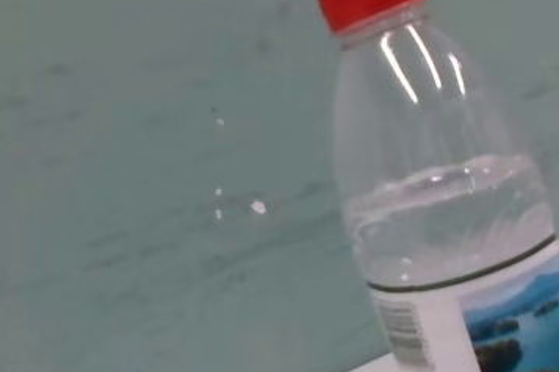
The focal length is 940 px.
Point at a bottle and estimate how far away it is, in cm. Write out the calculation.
Position in the image: (442, 191)
Endpoints: (365, 278), (552, 220)
Apparent span = sqrt((552 - 365)^2 + (278 - 220)^2) = 196 px
True span: about 6.1 cm
Distance = focal length * true span / apparent span = 940 * 6.1 / 196 = 29.3 cm
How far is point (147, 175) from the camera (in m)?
0.566
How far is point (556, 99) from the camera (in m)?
0.648
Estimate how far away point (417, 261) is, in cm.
29.4
